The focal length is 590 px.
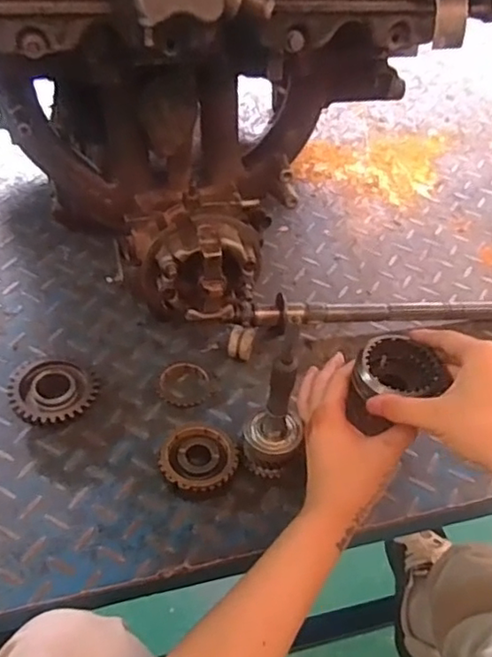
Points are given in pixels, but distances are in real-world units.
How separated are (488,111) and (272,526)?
30.60 inches

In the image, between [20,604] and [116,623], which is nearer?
[116,623]

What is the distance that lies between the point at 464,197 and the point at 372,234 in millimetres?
159

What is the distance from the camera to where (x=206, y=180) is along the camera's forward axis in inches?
25.11

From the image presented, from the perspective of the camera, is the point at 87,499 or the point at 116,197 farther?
the point at 116,197

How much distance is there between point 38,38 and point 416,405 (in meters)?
0.363

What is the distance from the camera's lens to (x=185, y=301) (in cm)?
59.1

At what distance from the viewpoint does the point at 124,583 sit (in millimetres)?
436

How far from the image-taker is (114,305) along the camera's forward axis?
2.145ft

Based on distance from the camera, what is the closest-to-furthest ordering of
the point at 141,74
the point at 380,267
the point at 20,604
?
the point at 20,604 → the point at 141,74 → the point at 380,267

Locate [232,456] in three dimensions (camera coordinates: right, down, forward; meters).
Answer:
(-0.013, 0.114, 0.505)

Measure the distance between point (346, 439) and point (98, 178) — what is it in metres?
0.353

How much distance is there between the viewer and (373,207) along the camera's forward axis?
0.803m

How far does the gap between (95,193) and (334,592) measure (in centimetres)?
86.6

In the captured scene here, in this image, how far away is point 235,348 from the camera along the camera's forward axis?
596 millimetres

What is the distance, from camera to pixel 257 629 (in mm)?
355

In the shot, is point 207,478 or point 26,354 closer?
point 207,478

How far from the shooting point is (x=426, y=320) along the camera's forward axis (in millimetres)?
668

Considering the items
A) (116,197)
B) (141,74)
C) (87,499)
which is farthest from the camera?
(116,197)

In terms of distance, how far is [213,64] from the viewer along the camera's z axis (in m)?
0.563

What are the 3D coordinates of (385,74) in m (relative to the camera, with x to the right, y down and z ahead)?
(0.134, -0.238, 0.621)

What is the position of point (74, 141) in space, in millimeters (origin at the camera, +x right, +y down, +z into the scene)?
(-201, -211, 730)

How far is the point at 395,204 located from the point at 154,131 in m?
0.366
